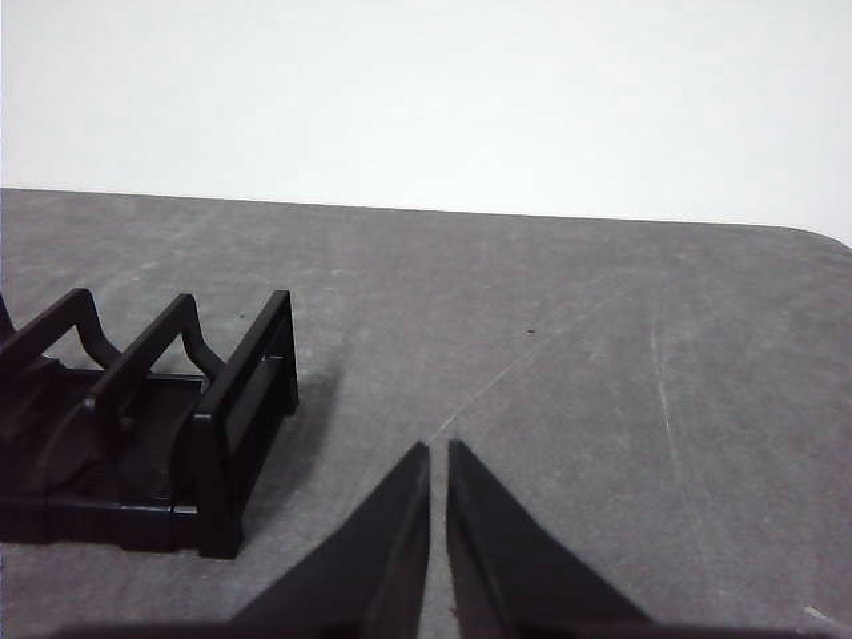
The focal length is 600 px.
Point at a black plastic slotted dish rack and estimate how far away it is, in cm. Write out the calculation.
Location: (128, 455)
Edges: (147, 548), (149, 325)
Apparent size = √((149 − 147)² + (548 − 325)²) = 223 px
Physical size ≈ 10.3 cm
Depth = focal length × physical size ÷ apparent size = 600 × 10.3 ÷ 223 = 27.7 cm
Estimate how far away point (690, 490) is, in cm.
32.2
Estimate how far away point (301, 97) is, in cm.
68.4
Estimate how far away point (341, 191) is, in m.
0.731
